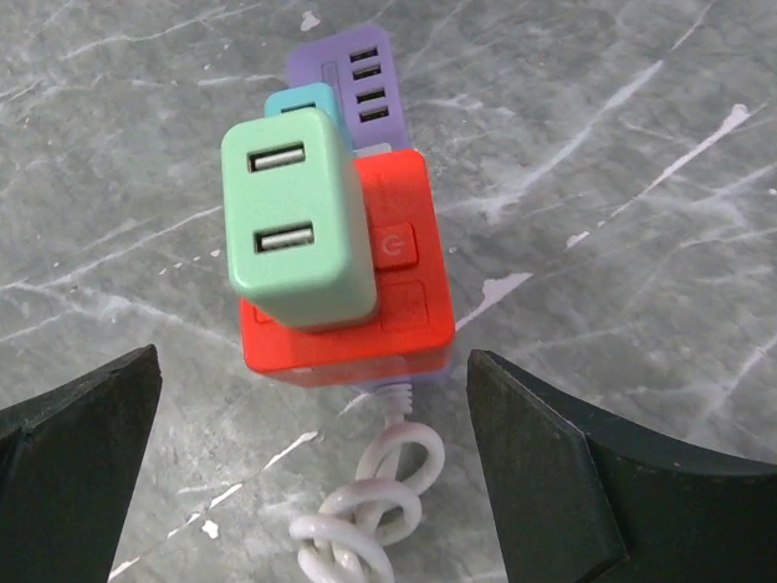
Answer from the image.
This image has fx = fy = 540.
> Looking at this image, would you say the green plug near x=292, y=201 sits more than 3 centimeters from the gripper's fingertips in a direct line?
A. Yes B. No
A
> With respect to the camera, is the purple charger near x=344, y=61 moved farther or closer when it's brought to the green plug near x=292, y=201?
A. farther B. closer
B
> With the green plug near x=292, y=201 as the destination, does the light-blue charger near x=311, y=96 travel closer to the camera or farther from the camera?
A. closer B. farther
A
